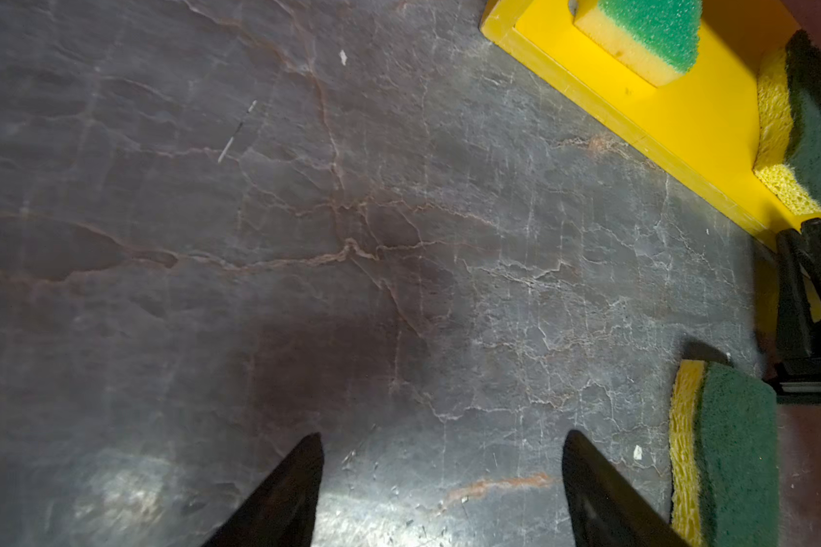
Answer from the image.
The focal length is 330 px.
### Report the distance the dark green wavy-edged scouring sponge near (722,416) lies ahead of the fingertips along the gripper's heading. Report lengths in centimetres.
6.3 centimetres

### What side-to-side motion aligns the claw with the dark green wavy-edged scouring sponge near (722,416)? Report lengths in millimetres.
153 millimetres to the right

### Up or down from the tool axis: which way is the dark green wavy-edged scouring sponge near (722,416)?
down

